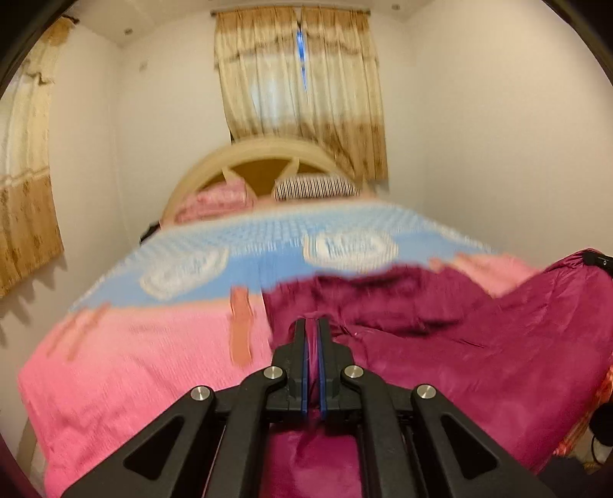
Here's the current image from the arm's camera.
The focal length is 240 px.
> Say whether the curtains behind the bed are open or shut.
They are drawn almost shut, with a narrow gap near the top.
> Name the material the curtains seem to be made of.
Woven fabric
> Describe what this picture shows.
A black gripper is in front of a magenta puffy garment spread over a bed with a pink and blue cover, with pillows, a curved headboard and cream curtains behind.
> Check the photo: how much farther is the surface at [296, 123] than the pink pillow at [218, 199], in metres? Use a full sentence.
The depth gap between the pink pillow at [218, 199] and the farther surface at [296, 123] is 0.26 m.
